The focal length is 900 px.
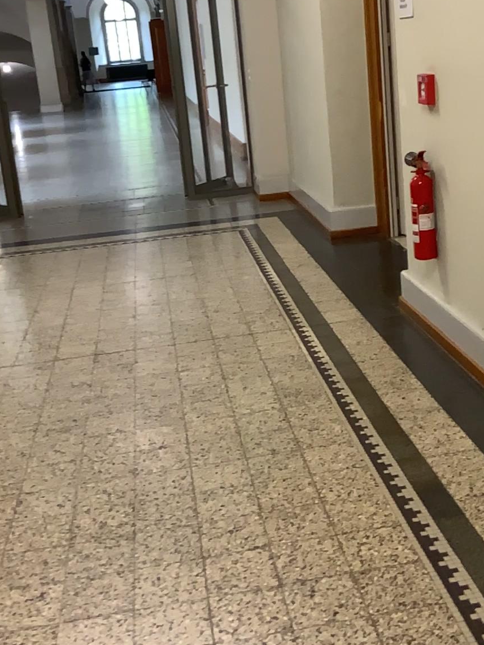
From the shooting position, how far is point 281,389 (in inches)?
154

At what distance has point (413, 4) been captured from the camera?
160 inches

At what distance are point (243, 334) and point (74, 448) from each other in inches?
53.1

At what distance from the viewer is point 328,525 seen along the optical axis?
9.23 ft

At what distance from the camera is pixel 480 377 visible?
3.75 m

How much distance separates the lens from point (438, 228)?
164 inches

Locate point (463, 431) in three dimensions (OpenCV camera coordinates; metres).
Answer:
(0.82, 0.40, 3.33)

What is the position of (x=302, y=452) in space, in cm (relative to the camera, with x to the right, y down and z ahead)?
(22, 47, 331)

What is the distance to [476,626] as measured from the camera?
7.45 ft

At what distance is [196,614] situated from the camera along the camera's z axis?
2.46 m

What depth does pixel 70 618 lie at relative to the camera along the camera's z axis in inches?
98.5

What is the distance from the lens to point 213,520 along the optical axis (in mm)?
2909

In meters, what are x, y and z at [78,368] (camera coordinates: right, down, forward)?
(-0.79, 0.22, 4.39)
